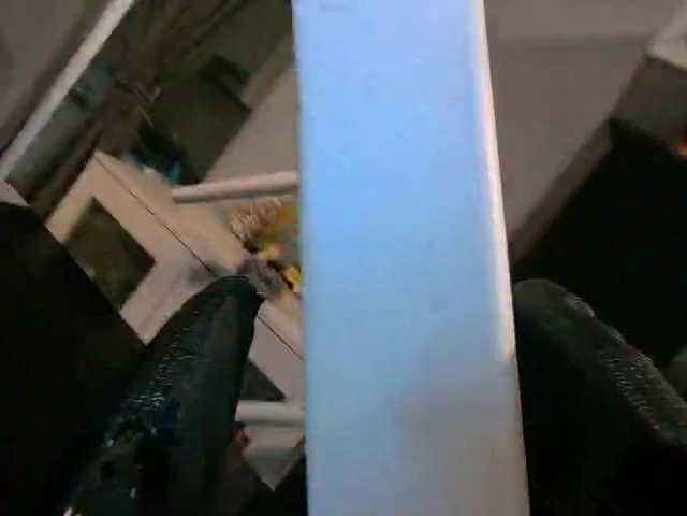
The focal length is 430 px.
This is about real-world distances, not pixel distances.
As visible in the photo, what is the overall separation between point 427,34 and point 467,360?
61 millimetres

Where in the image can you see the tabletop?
(397, 215)

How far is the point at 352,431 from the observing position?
7.0 centimetres

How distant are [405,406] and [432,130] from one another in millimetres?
50

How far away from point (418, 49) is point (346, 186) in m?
0.030

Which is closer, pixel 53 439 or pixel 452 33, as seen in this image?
pixel 452 33

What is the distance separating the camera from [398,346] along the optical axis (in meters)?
0.071

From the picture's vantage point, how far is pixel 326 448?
0.070 metres

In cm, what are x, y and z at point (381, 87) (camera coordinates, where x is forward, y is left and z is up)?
(7.9, -0.7, 3.4)

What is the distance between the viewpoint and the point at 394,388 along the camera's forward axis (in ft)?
0.231

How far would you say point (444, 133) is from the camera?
7.7 cm

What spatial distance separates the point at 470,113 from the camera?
7.7cm

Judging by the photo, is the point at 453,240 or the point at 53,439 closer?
the point at 453,240

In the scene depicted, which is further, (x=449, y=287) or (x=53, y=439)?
(x=53, y=439)

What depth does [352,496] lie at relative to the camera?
2.70 inches

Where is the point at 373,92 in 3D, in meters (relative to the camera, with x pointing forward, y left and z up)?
(0.079, -0.006, 0.033)

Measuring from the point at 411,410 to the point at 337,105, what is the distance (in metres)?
0.057

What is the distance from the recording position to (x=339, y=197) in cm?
7.7
